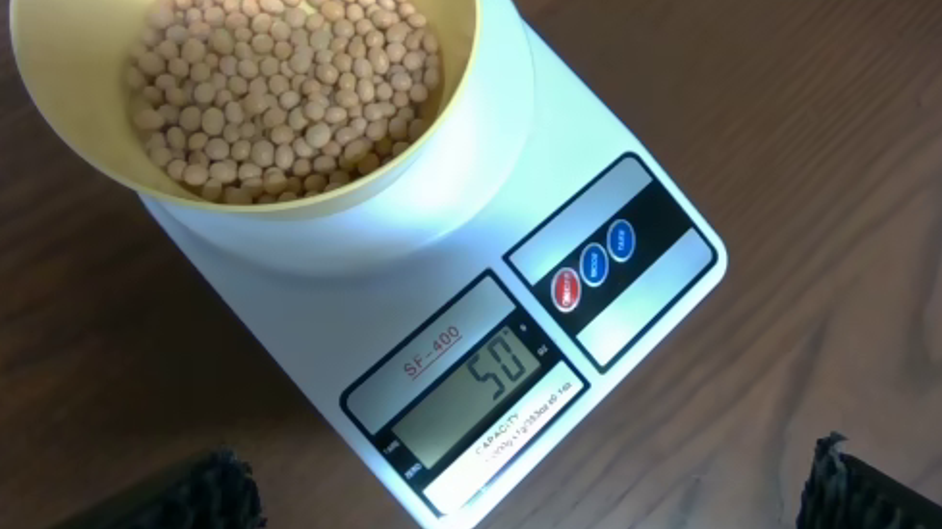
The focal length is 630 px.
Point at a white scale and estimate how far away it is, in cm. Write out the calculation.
Position in the image: (488, 289)
Opposite edges: (292, 376), (603, 107)
Apparent span = √((603 - 292)² + (376 - 107)²) = 411 px
Real span ≈ 15.0 cm
Depth = focal length × real span / apparent span = 630 × 15.0 / 411 = 23.0 cm
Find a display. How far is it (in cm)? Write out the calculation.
Position in the image: (497, 370)
Opposite edges: (409, 447), (524, 344)
Apparent span = √((524 - 409)² + (447 - 344)²) = 154 px
Real span ≈ 5.1 cm
Depth = focal length × real span / apparent span = 630 × 5.1 / 154 = 20.9 cm
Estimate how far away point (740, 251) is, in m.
0.265
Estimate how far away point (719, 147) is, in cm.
27.6
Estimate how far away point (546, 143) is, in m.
0.237
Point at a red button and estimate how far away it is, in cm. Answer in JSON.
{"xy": [565, 283], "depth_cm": 22.8}
